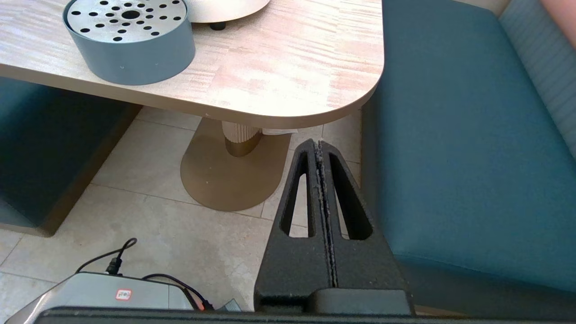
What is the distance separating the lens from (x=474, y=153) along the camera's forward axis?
70.5 centimetres

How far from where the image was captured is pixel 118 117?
3.520 feet

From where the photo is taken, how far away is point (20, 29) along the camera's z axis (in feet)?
1.138

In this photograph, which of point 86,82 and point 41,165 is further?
point 41,165

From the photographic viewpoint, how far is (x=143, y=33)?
28.9 centimetres

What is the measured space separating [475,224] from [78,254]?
1.100 m

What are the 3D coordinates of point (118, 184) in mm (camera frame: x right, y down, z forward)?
(-617, 80, 1042)

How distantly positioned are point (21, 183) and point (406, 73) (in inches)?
42.93

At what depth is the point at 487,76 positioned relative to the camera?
88.6cm

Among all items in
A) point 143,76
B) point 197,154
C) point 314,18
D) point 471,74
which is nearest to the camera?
point 143,76

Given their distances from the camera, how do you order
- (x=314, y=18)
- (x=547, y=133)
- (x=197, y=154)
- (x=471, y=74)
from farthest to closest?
(x=197, y=154) → (x=471, y=74) → (x=547, y=133) → (x=314, y=18)

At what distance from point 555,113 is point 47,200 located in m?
1.486

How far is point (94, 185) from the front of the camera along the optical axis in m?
1.036

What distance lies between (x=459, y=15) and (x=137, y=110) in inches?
52.55

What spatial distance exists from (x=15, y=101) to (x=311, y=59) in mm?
748

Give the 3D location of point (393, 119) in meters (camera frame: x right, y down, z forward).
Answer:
(0.274, -0.115, 0.767)

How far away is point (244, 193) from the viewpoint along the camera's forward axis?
1052mm

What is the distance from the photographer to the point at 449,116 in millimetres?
774

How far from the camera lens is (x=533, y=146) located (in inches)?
28.84

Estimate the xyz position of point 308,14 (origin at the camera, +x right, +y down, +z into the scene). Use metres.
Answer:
(0.028, -0.225, 0.439)

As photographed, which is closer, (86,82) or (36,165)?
(86,82)

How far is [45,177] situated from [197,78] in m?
0.759

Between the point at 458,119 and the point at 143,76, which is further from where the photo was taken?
the point at 458,119
